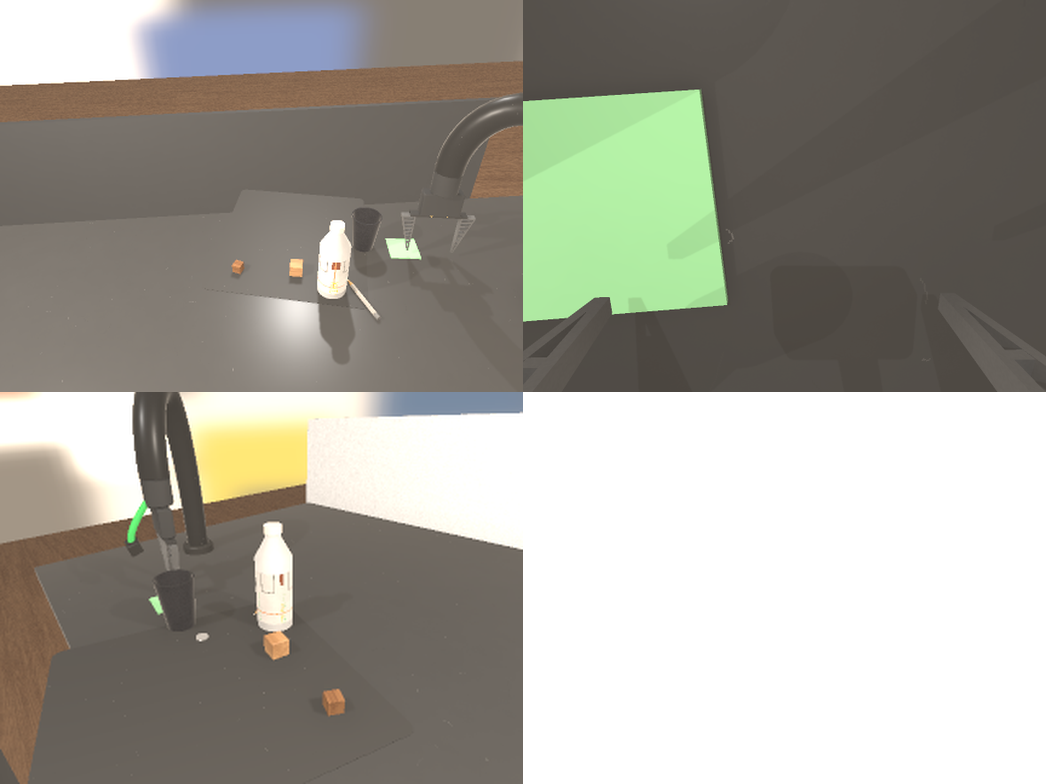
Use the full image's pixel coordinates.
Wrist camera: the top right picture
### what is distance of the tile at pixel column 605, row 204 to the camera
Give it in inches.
Roughly 4.1 inches.

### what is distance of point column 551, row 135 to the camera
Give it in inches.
Roughly 3.8 inches.

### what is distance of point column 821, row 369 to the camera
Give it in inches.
Roughly 5.3 inches.

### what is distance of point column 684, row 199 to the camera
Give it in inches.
Roughly 4.1 inches.

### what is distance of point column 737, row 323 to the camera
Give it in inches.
Roughly 4.9 inches.

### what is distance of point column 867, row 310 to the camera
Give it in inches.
Roughly 5.0 inches.

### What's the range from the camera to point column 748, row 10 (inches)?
Roughly 3.6 inches.

